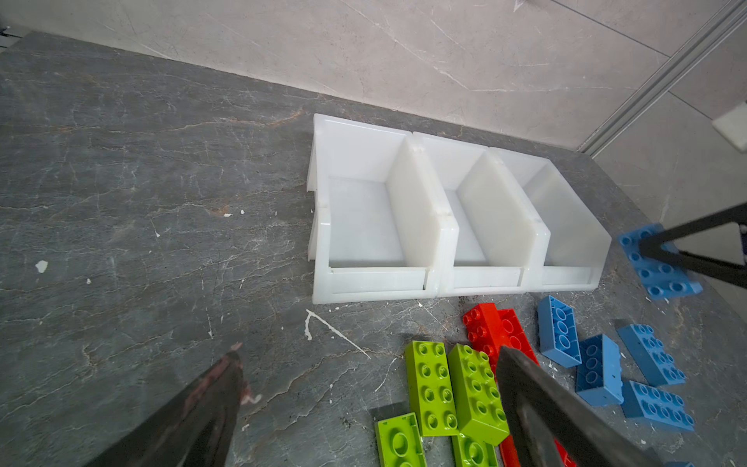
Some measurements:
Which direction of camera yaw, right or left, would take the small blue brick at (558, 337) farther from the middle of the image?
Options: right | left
left

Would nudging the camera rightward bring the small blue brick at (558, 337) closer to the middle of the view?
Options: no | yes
yes

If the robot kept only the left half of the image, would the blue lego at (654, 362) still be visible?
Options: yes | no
no

